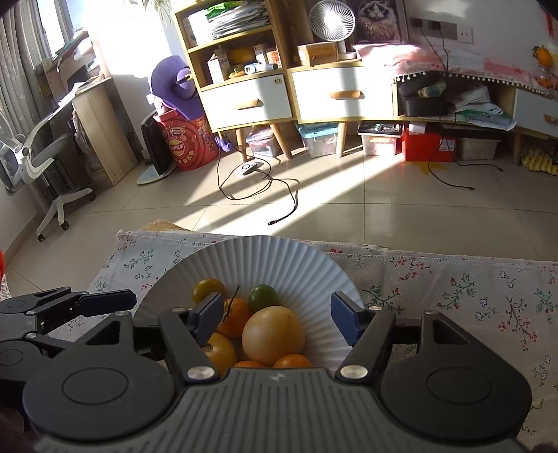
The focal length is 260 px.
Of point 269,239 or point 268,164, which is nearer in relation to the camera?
point 269,239

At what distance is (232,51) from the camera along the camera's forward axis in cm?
88.7

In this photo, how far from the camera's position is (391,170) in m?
0.91

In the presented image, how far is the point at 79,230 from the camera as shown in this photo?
1.19 metres

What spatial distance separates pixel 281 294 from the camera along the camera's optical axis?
23.0 centimetres

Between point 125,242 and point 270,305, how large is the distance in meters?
0.28

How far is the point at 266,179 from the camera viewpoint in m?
1.03

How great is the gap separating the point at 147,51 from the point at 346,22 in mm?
1110

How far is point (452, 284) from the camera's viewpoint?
0.688 ft

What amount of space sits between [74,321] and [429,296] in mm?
439

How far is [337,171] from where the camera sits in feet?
3.18

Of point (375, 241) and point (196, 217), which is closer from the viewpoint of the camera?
point (375, 241)

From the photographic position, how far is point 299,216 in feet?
2.73

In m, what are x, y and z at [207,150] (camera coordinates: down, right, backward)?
(-0.441, -0.353, -1.248)

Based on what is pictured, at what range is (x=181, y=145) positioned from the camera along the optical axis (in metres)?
1.19

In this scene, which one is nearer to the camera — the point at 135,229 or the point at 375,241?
the point at 375,241

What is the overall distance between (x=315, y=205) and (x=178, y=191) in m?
0.67

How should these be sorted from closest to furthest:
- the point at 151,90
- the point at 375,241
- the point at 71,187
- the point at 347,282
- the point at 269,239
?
1. the point at 347,282
2. the point at 269,239
3. the point at 375,241
4. the point at 151,90
5. the point at 71,187

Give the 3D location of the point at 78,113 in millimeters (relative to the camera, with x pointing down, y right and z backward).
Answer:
(-751, -1211, -1105)

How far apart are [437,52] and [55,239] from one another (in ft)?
7.22

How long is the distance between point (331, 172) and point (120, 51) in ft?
4.84

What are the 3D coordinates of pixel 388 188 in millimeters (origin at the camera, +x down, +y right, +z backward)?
(-169, 394, -844)

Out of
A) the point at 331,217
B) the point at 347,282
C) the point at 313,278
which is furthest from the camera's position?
the point at 331,217
